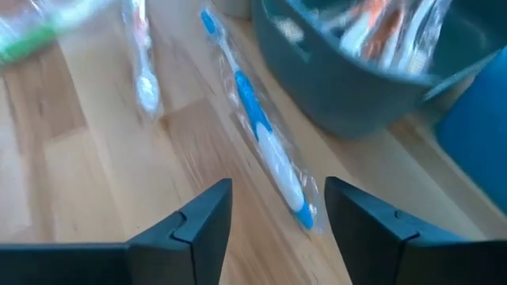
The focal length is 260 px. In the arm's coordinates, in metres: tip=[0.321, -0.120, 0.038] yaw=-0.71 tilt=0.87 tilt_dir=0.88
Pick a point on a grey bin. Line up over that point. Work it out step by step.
Grey bin: pixel (352, 97)
Spot straight below the gripper: (278, 214)
Offset right in the picture ≈ 0.035 m
Offset up in the picture ≈ 0.043 m
Picture right, in the arm's axes = (cos(yaw), sin(yaw)) = (cos(-0.71), sin(-0.71)) = (0.758, -0.652)
Picture up, in the arm's axes = (-sin(yaw), cos(yaw)) = (0.652, 0.758)
Move = offset right * picture right + offset up * picture up = 0.035 * (0.758, -0.652) + 0.043 * (0.652, 0.758) = (0.055, 0.010) m
Target = tip + move = (0.321, -0.120) + (0.055, 0.010) = (0.376, -0.110) m
Length of the move = sqrt(0.055^2 + 0.010^2) = 0.056 m
Lined up before moving (within 0.02 m)? 0.056 >= 0.02, so no
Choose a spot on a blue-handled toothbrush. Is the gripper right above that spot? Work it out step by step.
Blue-handled toothbrush: pixel (273, 153)
Spot straight below the gripper: (278, 214)
Offset right in the picture ≈ -0.002 m
Offset up in the picture ≈ 0.035 m
Picture right, in the arm's axes = (cos(yaw), sin(yaw)) = (cos(-0.71), sin(-0.71)) = (0.758, -0.652)
Picture up, in the arm's axes = (-sin(yaw), cos(yaw)) = (0.652, 0.758)
Move = offset right * picture right + offset up * picture up = -0.002 * (0.758, -0.652) + 0.035 * (0.652, 0.758) = (0.021, 0.028) m
Target = tip + move = (0.321, -0.120) + (0.021, 0.028) = (0.342, -0.092) m
Length of the move = sqrt(0.021^2 + 0.028^2) = 0.035 m
Lined up (within 0.02 m)? 0.035 >= 0.02, so no
